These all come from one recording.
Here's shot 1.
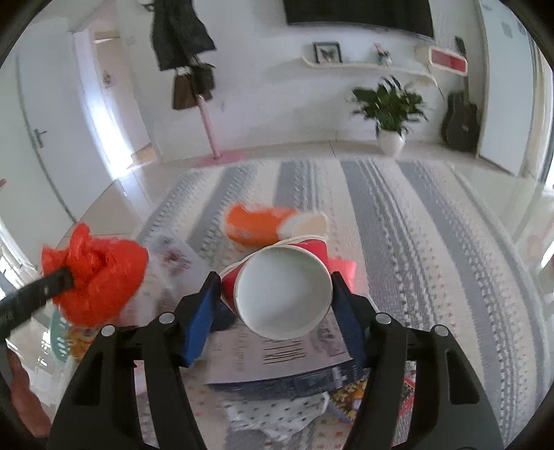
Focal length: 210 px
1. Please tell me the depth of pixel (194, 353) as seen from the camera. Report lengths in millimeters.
67
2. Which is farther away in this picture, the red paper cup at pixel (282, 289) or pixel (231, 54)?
pixel (231, 54)
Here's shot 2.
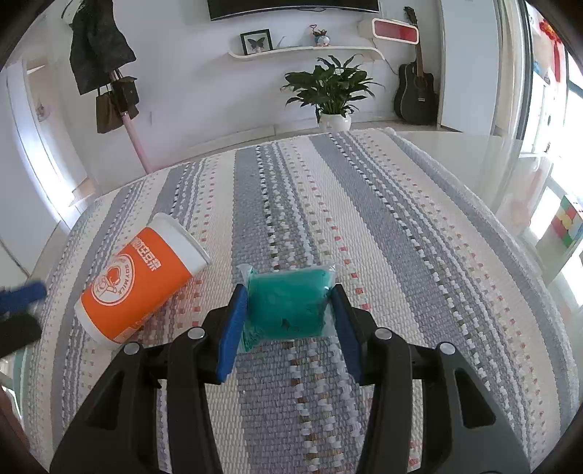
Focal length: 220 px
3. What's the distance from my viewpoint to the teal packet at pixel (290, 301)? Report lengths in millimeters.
116
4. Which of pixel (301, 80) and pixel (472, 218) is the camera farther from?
pixel (301, 80)
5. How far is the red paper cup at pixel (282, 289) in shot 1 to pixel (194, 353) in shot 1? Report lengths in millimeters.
51
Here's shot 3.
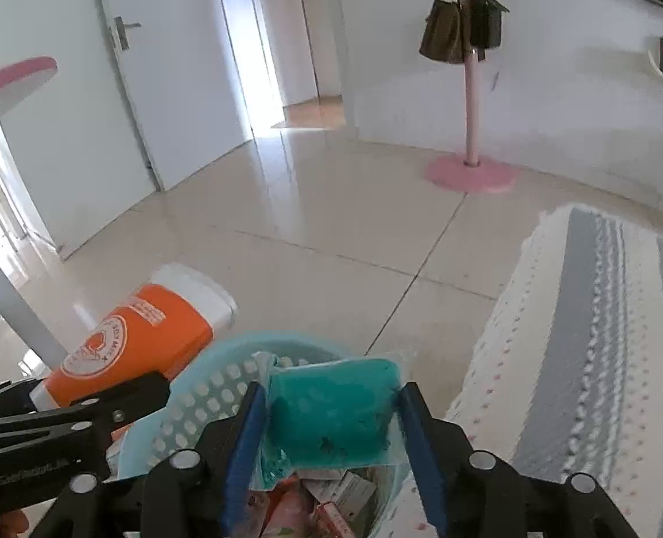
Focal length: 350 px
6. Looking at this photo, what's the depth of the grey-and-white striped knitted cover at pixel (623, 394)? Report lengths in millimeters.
174
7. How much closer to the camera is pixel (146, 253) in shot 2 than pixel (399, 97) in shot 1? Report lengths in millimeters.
785
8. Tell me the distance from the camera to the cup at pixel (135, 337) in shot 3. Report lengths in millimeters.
155
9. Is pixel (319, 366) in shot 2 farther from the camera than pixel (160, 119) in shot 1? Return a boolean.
false
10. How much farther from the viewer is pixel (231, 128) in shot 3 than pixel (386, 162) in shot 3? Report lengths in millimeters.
482
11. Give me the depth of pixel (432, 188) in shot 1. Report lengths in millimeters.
306
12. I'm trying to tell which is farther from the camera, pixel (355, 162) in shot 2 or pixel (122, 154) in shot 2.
pixel (122, 154) in shot 2
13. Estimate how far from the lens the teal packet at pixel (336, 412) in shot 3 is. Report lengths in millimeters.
111
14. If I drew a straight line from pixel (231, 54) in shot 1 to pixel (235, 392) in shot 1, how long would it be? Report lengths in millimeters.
1671
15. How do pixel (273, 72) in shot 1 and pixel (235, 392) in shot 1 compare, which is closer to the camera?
pixel (235, 392) in shot 1
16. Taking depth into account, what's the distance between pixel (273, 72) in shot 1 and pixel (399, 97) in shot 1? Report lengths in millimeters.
841
